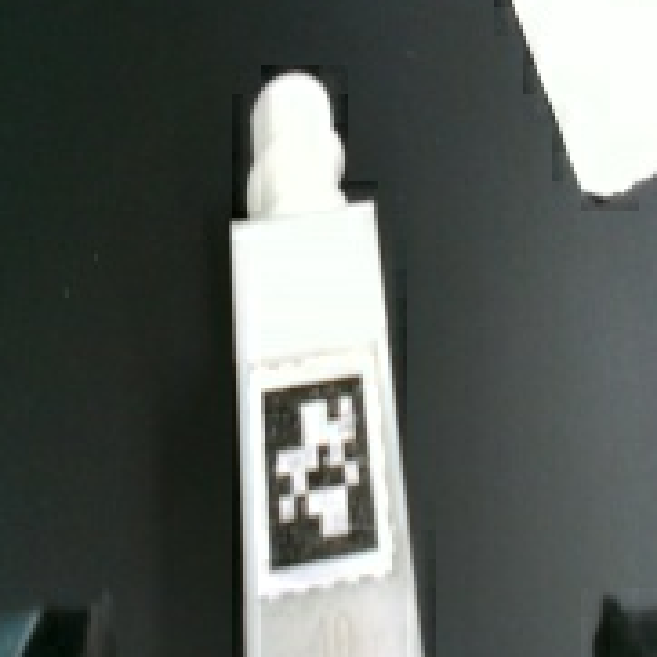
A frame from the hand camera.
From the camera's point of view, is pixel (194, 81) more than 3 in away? yes
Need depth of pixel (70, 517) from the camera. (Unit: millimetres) ~135 mm
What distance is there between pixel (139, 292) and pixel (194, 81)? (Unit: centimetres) ~4.1 cm
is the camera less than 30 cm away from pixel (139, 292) yes
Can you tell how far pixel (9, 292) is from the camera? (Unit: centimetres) ~15.0 cm
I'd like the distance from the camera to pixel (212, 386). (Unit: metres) ~0.144 m
